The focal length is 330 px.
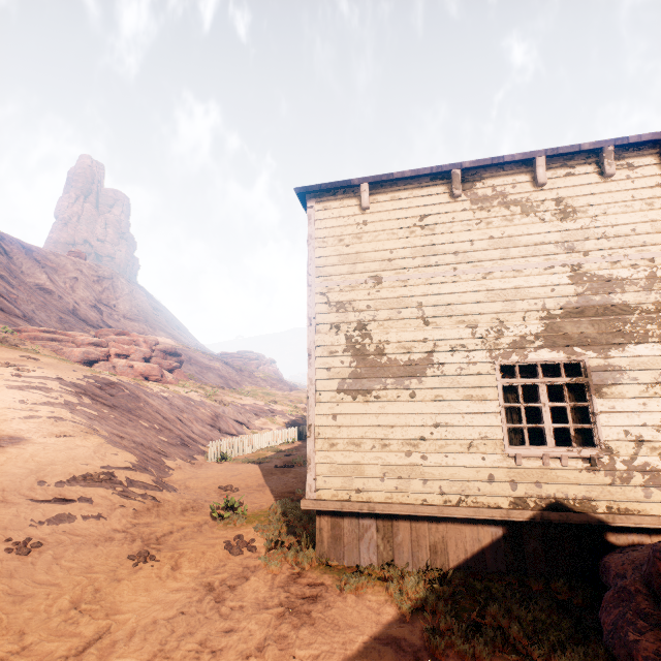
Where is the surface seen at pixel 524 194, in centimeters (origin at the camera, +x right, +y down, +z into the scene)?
(363, -255, 620)

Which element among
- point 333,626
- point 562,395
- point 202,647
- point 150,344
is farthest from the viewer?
point 150,344

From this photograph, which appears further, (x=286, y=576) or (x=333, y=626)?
(x=286, y=576)

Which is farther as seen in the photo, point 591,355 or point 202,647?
point 591,355

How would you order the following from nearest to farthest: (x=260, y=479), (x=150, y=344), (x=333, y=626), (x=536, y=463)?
(x=333, y=626), (x=536, y=463), (x=260, y=479), (x=150, y=344)

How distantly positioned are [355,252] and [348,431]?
3465 mm

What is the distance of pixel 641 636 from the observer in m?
3.25

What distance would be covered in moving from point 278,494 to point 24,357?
15834 millimetres

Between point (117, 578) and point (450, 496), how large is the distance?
216 inches

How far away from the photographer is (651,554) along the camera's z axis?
3480 millimetres

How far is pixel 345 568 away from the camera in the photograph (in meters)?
5.52

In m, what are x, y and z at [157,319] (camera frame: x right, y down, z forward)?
(-36.67, -2.30, 70.06)

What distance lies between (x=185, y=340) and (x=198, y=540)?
7133 cm

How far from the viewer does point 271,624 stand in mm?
4125

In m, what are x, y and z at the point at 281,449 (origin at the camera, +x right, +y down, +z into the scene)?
(-2.89, 7.03, 19.47)

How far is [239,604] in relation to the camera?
4578 millimetres

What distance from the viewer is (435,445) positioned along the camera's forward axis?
18.4ft

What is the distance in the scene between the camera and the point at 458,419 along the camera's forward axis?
5.62m

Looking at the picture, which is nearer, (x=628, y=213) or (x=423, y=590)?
(x=423, y=590)

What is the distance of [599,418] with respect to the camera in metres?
5.16

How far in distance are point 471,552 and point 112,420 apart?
14341 millimetres

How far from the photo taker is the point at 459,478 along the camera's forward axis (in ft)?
17.8

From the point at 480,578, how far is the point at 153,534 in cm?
629
